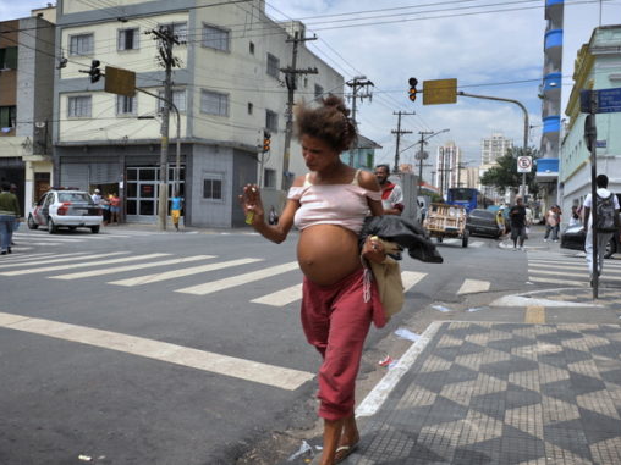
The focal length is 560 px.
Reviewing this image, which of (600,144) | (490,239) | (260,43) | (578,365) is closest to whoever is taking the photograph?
(578,365)

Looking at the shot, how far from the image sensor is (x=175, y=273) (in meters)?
9.27

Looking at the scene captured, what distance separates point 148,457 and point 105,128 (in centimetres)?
3010

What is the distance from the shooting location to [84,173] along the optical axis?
103 feet

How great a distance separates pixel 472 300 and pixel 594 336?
2.76 metres

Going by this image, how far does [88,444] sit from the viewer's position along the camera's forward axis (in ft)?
9.46

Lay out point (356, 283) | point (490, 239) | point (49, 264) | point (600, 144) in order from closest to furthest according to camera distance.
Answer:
point (356, 283), point (49, 264), point (600, 144), point (490, 239)

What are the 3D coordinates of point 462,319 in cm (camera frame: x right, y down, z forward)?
(173, 98, 634)

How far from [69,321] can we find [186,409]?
2.74 meters

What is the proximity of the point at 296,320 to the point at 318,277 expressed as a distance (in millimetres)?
3387

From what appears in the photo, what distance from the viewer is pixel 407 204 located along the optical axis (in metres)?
33.6

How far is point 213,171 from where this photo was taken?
29.4 metres

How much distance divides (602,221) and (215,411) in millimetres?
6814

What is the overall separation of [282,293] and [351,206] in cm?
496

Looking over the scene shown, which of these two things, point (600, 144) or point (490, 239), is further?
point (490, 239)

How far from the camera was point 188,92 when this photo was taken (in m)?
28.3

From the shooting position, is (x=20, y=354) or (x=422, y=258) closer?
(x=422, y=258)

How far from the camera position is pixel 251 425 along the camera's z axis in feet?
10.7

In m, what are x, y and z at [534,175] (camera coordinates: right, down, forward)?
(19.10, -4.90, 47.66)

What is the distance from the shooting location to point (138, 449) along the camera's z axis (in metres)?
2.85

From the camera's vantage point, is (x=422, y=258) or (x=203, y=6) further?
(x=203, y=6)

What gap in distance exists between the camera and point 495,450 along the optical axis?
2.78 meters

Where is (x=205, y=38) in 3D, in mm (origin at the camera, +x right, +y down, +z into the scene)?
(-5420, -10075, 28886)
